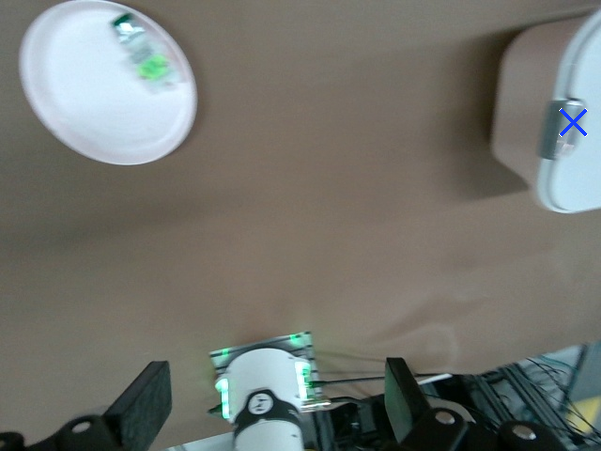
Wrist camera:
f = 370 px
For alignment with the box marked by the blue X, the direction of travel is right.
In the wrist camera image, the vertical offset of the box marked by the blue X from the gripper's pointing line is 159 millimeters up.
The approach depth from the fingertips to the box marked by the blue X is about 247 millimeters.
